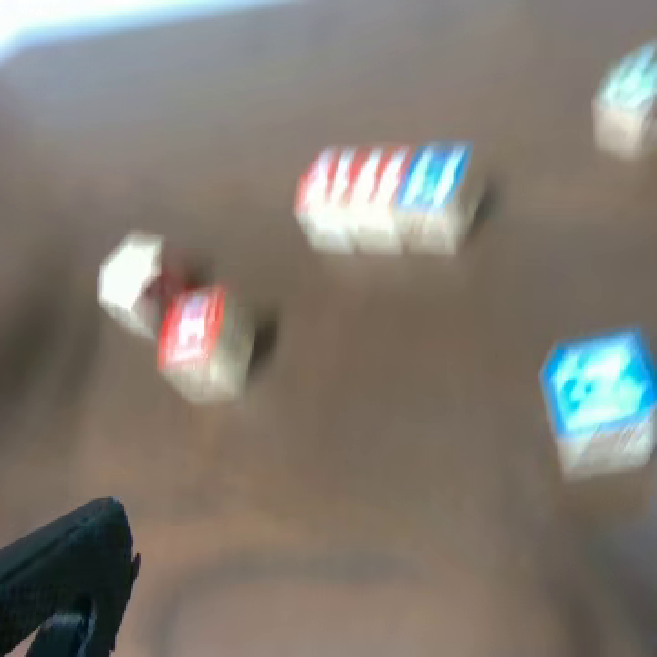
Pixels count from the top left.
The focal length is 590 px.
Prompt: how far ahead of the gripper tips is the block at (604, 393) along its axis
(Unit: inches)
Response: 3.7 inches

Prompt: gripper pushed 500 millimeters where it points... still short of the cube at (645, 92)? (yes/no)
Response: no

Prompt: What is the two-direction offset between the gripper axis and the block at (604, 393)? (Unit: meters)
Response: right by 0.063 meters; down by 0.029 meters

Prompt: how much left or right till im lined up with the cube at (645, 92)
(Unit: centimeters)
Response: right by 11.4 centimeters

